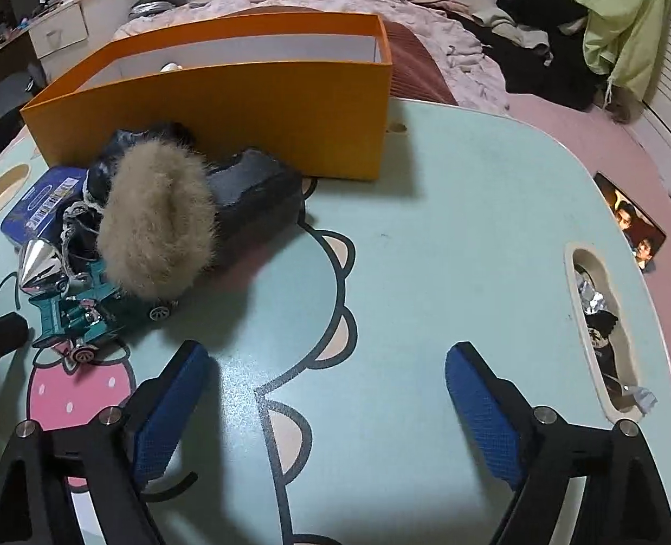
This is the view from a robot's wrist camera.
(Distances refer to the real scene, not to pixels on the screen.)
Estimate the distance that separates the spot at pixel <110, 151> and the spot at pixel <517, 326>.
approximately 7.7 in
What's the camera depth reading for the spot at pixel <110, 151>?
approximately 4.7 in
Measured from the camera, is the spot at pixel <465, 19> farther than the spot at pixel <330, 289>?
yes
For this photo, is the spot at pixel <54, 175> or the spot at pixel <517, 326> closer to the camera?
the spot at pixel <517, 326>
